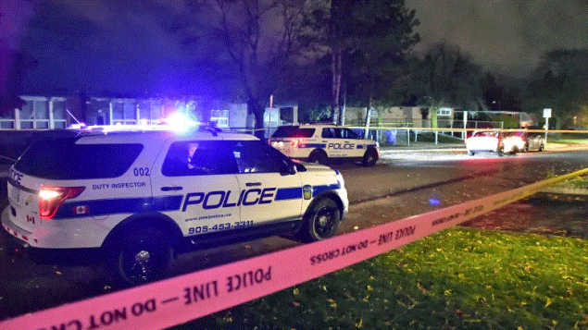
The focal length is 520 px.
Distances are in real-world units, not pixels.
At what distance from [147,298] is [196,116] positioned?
28.1 m

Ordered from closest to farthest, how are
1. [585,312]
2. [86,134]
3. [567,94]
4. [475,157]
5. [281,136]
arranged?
1. [585,312]
2. [86,134]
3. [281,136]
4. [475,157]
5. [567,94]

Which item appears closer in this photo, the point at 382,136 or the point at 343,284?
the point at 343,284

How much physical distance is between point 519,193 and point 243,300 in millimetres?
8655

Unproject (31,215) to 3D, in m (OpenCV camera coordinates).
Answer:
(-2.61, 0.51, 5.14)

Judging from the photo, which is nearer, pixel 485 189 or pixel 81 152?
pixel 81 152

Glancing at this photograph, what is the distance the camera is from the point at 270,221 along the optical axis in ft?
22.1

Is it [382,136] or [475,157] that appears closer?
[475,157]

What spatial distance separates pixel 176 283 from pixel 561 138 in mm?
60581

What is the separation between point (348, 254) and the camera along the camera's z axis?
17.5 ft

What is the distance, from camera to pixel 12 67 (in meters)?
21.4

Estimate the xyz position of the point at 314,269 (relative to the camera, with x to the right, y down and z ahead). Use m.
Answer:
(0.19, 0.99, 4.88)

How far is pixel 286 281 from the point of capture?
4.58 metres

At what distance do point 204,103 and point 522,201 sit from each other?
22.9m

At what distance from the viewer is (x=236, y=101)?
34344 millimetres

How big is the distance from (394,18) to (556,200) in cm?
2467

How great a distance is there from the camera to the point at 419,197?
12133 millimetres

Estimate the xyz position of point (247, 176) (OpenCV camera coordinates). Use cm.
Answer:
(-58, 14, 646)

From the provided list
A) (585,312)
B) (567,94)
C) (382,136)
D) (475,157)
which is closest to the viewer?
(585,312)

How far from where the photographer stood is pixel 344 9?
29.7 metres

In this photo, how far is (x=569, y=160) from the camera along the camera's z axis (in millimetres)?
22719

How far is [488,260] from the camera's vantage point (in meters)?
6.40

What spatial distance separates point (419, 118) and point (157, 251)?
46374 mm
